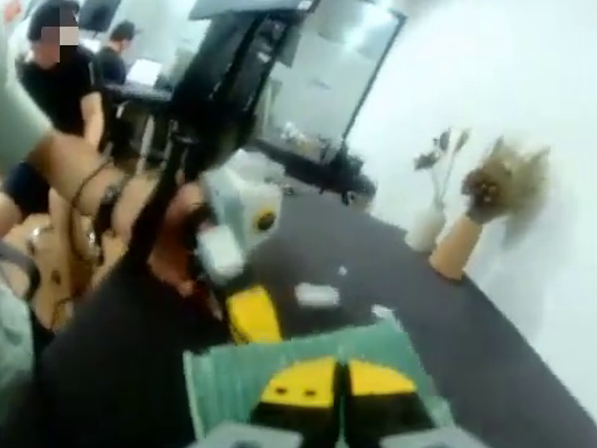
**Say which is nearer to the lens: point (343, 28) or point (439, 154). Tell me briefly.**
The closer one is point (439, 154).

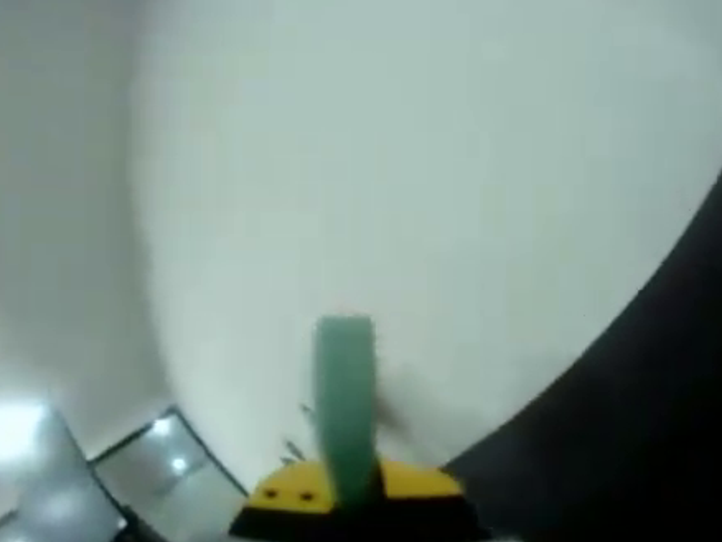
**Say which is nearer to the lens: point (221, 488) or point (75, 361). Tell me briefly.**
The closer one is point (75, 361).

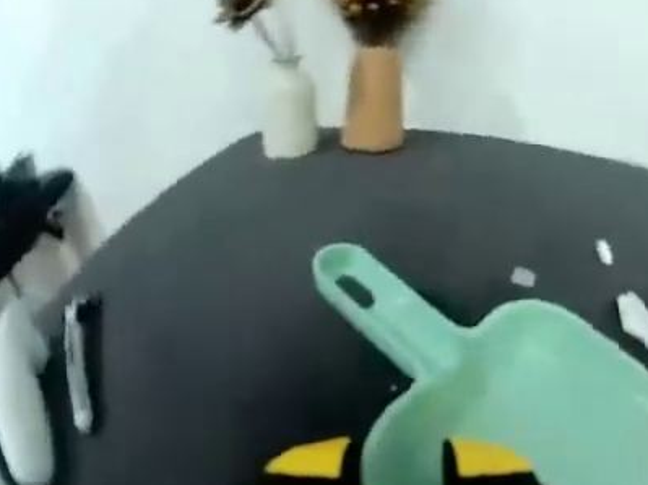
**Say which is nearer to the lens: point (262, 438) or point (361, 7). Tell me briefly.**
The closer one is point (262, 438).

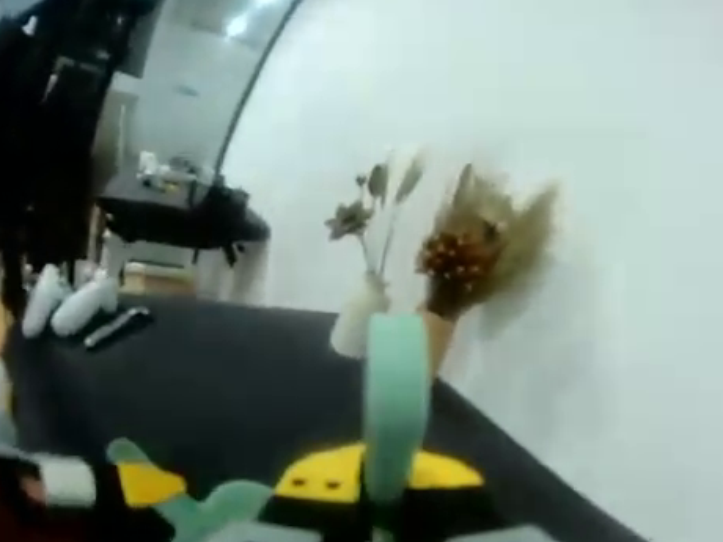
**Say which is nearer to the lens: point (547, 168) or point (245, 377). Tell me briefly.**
The closer one is point (245, 377).

